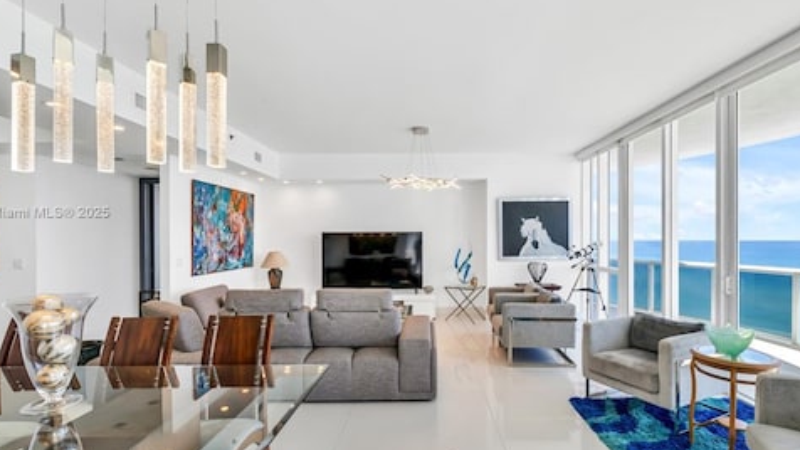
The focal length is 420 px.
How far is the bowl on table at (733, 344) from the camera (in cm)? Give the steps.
Endpoints: (708, 335), (754, 335)
Real span ~ 29.4 cm
Span in pixels = 754 - 708 = 46 px
Distance = focal length * real span / span in pixels = 420 * 29.4 / 46 = 268.4 cm
